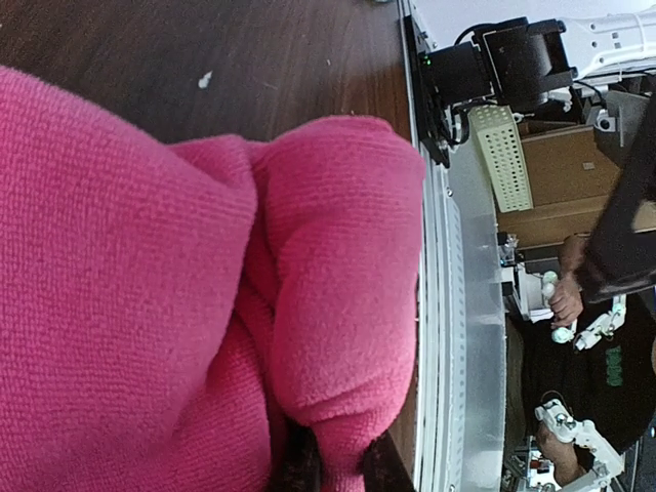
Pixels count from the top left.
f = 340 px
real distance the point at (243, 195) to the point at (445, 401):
250mm.
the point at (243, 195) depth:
66mm.
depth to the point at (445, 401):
252mm.
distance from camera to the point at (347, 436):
72mm.
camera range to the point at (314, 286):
67mm.
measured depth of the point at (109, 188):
43mm.
